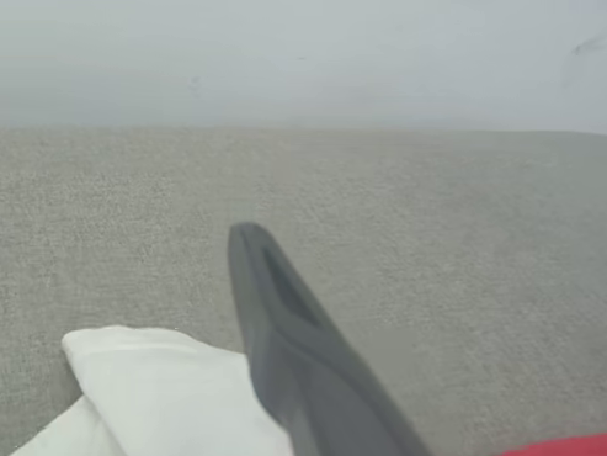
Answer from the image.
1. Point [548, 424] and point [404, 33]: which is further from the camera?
point [404, 33]
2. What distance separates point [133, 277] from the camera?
28cm
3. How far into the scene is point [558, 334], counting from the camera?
37cm
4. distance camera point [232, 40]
56cm
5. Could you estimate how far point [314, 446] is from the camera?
8cm
